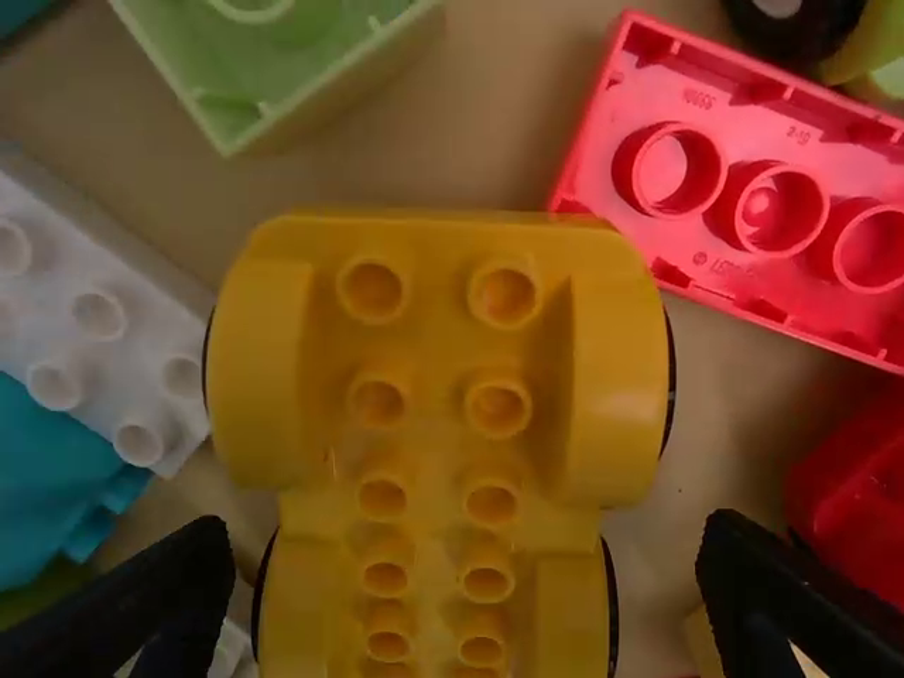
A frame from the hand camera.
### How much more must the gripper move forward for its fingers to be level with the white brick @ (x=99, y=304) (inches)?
Something like 0.5 inches.

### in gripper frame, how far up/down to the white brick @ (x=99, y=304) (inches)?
The TCP, moving up or down in the gripper's own frame to center on the white brick @ (x=99, y=304), needs to go 1.6 inches up.

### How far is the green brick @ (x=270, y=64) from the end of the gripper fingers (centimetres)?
My estimate: 7.9 centimetres.

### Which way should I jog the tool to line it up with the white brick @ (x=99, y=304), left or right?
It's left for the white brick @ (x=99, y=304).

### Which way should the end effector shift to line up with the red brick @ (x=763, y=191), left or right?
Right for the red brick @ (x=763, y=191).

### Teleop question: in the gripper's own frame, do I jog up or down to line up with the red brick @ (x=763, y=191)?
To aim directly at the red brick @ (x=763, y=191), the end effector must shift, in its own frame, up.

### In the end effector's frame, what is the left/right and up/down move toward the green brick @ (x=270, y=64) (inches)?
Move 1.0 inches to the left and 2.9 inches up.

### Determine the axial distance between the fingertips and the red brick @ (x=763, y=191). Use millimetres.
It's 15 millimetres.

